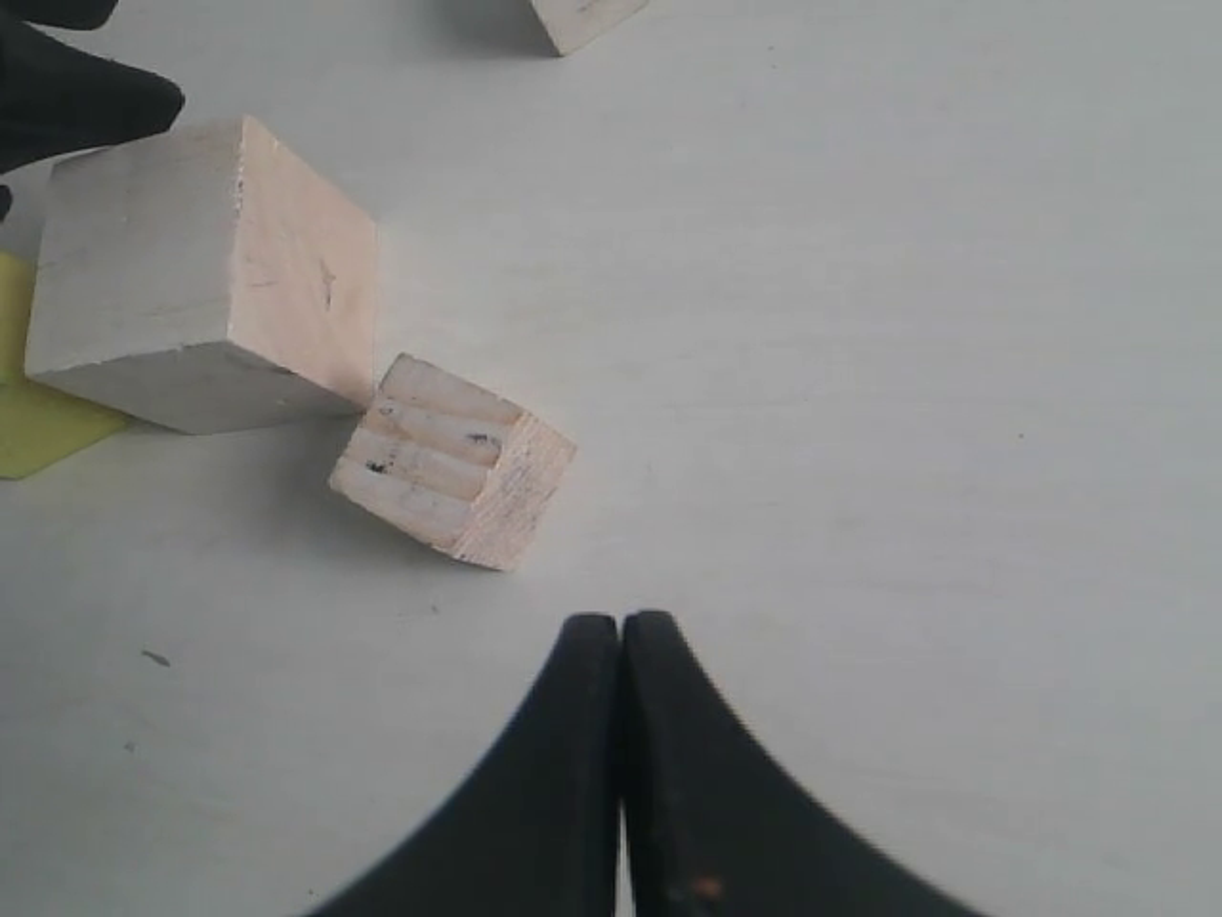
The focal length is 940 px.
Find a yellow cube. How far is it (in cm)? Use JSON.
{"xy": [48, 425], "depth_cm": 37.6}
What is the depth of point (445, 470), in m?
0.285
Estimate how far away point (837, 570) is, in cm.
29.1
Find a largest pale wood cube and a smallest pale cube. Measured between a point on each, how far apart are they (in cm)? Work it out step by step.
Largest pale wood cube: pixel (205, 300), depth ≈ 29.0 cm
Smallest pale cube: pixel (451, 463), depth ≈ 28.6 cm
Offset in the image plane ≈ 9.0 cm
Depth offset = 29.0 - 28.6 = 0.4 cm
Total distance = √(offset in the image plane² + depth offset²) = √(9.0² + 0.4²) = 9.0 cm
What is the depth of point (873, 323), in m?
0.307
